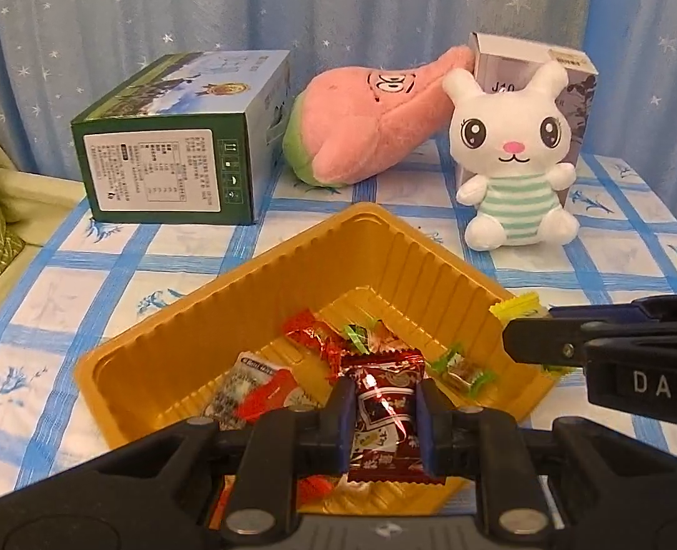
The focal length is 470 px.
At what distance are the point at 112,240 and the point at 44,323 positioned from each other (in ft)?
0.43

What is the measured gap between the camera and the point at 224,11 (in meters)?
0.68

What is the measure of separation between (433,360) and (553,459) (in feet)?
0.89

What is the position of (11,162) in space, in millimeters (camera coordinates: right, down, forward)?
(-929, -309, 1047)

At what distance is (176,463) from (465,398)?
0.28m

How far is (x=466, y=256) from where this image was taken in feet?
1.48

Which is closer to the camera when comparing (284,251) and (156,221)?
(284,251)

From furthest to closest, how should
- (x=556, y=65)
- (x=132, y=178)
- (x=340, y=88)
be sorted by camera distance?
(x=340, y=88) → (x=132, y=178) → (x=556, y=65)

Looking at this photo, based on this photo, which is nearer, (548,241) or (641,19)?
(548,241)

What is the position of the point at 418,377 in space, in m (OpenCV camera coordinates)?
(0.026, 0.034, 0.150)

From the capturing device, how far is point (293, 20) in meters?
0.70

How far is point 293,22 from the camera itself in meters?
0.70

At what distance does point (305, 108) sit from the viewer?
508 millimetres

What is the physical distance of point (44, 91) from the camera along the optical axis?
3.051 ft

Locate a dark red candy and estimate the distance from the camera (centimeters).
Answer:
[387, 409], 14.6 centimeters

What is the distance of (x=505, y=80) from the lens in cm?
43.7

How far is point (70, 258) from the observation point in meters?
0.45

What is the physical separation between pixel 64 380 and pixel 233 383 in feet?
0.52

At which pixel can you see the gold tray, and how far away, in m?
(276, 279), 0.351 m
